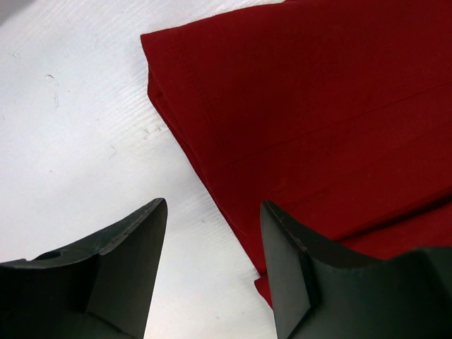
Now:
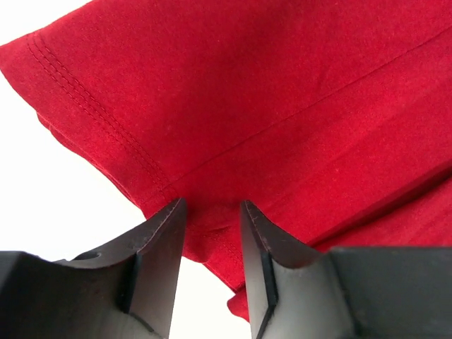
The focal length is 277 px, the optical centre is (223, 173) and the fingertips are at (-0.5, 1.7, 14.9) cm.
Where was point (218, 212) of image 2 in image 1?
[268, 192]
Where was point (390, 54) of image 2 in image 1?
[425, 85]
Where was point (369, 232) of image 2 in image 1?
[388, 233]
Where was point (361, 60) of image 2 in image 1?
[402, 87]
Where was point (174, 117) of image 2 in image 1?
[253, 107]
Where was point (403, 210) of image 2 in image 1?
[419, 219]
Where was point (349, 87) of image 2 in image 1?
[392, 105]
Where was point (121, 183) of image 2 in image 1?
[195, 153]
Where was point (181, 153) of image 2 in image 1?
[251, 138]
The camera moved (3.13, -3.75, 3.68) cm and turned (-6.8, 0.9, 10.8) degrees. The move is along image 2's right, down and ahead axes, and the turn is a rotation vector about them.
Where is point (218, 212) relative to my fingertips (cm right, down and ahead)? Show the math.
Same point in image 1: (268, 192)
Lens distortion: small
Corrected for the turn = (268, 192) rotated by (6.8, -0.9, -10.8) degrees = (263, 151)
Parallax in y = 151 − 212 = -61 px
Pixels from centre = 151 − 173 = -22 px
Depth = (focal length × move down − pixels from centre × move ahead) / parallax = (277 × (-3.75) − (-22) × 3.68) / (-61) = (-1038.75 − (-80.96)) / (-61) = -957.79 / (-61) = 15.7 cm
Right of the camera = (x − centre x) × depth / focal length = (218 − 223) × 15.7 / 277 = -0.3 cm
Down from the camera = (y − centre y) × depth / focal length = (212 − 173) × 15.7 / 277 = 2.2 cm
From the fingertips = (right, down, depth) − fingertips = (-0.3, 2.2, 15.7) − (-0.5, 1.7, 14.9) = (0.2, 0.5, 0.8) cm
Between the fingers? yes
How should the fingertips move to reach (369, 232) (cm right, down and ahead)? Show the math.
Same point in image 1: (388, 233)
Lens distortion: small
Corrected for the turn = (388, 233) rotated by (6.8, -0.9, -10.8) degrees = (385, 168)
Parallax in y = 168 − 232 = -64 px
Pixels from centre = 168 − 173 = -5 px
Depth = (focal length × move down − pixels from centre × move ahead) / parallax = (277 × (-3.75) − (-5) × 3.68) / (-64) = (-1038.75 − (-18.4)) / (-64) = -1020.35 / (-64) = 15.9 cm
Right of the camera = (x − centre x) × depth / focal length = (369 − 223) × 15.9 / 277 = 8.4 cm
Down from the camera = (y − centre y) × depth / focal length = (232 − 173) × 15.9 / 277 = 3.4 cm
From the fingertips = (right, down, depth) − fingertips = (8.4, 3.4, 15.9) − (-0.5, 1.7, 14.9) = (8.9, 1.7, 1.0) cm
Between the fingers? no
